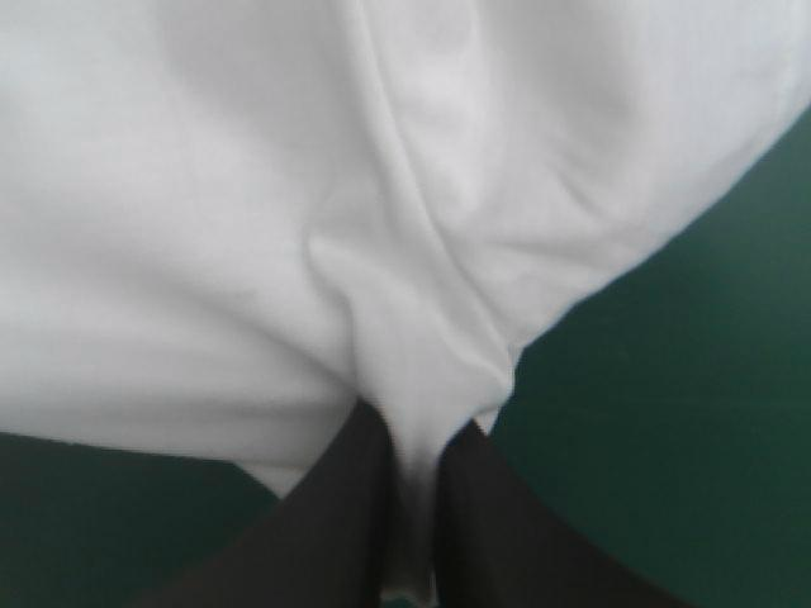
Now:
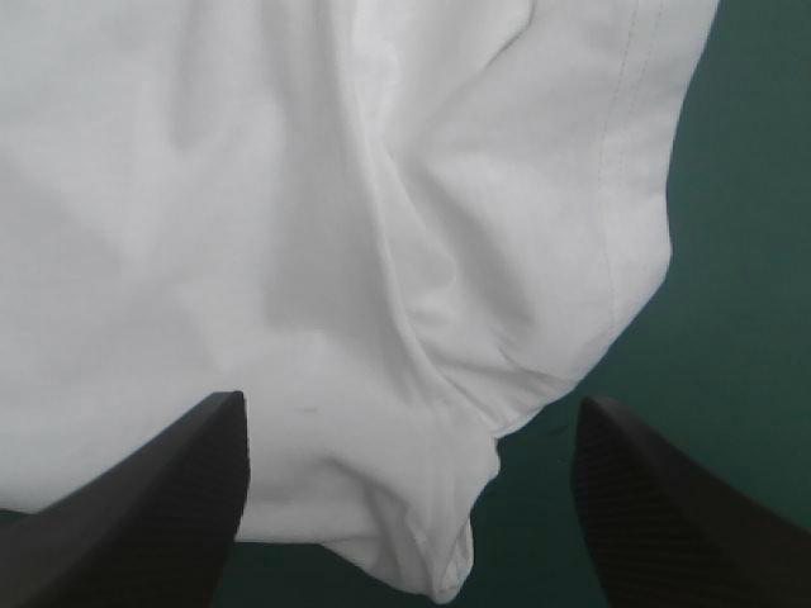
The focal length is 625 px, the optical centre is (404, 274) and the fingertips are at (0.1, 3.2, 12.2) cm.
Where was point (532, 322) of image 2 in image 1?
[633, 117]
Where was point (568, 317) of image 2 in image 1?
[701, 106]
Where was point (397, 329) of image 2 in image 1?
[373, 138]
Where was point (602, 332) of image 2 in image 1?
[749, 140]
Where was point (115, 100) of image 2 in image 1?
out of view
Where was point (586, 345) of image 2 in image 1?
[716, 166]
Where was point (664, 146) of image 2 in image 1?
out of view
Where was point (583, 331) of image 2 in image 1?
[720, 138]
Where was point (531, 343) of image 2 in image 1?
[622, 163]
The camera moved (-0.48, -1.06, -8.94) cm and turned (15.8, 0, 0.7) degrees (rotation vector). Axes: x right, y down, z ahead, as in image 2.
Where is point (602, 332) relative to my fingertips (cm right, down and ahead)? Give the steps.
Same point in image 1: (749, 140)
Lens distortion: small
Without the rotation = (749, 140) rotated by (-15.8, 0, -0.7) degrees = (741, 310)
Disparity in x = 741 − 602 = 139 px
Pixels from centre = 741 − 404 = 337 px
Depth = (focal length × move right − pixels from centre × move ahead) / disparity = (625 × (-0.48) − 337 × (-8.94)) / 139 = (-300 − (-3012.78)) / 139 = 2712.78 / 139 = 19.5 cm
Right of the camera = (x − centre x) × depth / focal length = (602 − 404) × 19.5 / 625 = 6.2 cm
Down from the camera = (y − centre y) × depth / focal length = (332 − 274) × 19.5 / 625 = 1.8 cm
From the fingertips = (right, down, depth) − fingertips = (6.2, 1.8, 19.5) − (0.1, 3.2, 12.2) = (6.1, -1.4, 7.3) cm
Would closing now pinch that exact spot? no
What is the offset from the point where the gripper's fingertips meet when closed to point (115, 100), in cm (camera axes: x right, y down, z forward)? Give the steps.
Same point in image 1: out of view, so can't triangulate
Depth ≈ 20.9 cm
Right of the camera = (x − centre x) × depth / focal length = (115 − 404) × 20.9 / 625 = -9.7 cm
Down from the camera = (y − centre y) × depth / focal length = (100 − 274) × 20.9 / 625 = -5.8 cm
From the fingertips = (right, down, depth) − fingertips = (-9.7, -5.8, 20.9) − (0.1, 3.2, 12.2) = (-9.8, -9.0, 8.7) cm
Would closing now pinch that exact spot? no
